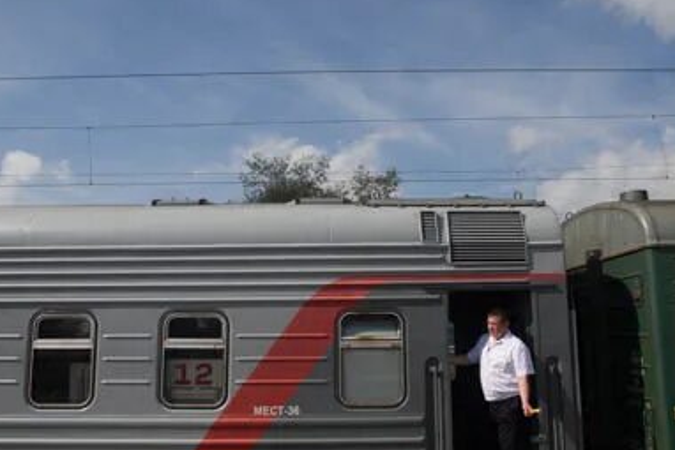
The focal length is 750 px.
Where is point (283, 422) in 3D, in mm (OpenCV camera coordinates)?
(-423, 1561, 5858)

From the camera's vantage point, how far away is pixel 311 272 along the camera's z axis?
20.1ft

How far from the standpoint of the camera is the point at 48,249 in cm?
620

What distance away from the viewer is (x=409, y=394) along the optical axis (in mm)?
5897

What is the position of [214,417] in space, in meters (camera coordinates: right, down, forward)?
(-0.96, 1.51, 5.85)

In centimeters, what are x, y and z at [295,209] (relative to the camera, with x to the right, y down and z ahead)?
(-35, -13, 643)

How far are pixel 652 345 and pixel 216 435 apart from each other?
11.7ft

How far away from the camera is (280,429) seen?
19.2 feet

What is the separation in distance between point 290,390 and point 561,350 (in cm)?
220

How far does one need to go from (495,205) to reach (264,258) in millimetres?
2077

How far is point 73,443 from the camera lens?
586 cm

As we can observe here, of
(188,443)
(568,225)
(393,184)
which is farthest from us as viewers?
(393,184)

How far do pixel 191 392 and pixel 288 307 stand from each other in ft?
3.37

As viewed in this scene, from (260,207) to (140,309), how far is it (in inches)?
51.6

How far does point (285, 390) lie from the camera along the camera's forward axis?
5.90 meters

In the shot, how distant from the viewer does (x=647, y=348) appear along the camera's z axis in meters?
6.06

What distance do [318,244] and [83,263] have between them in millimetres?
1925

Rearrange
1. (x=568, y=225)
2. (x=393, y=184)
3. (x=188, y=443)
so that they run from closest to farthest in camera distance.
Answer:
1. (x=188, y=443)
2. (x=568, y=225)
3. (x=393, y=184)

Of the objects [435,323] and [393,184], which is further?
[393,184]

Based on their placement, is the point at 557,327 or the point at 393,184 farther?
the point at 393,184

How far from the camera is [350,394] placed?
5.95 m

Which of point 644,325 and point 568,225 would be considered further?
point 568,225

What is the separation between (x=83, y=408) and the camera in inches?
233
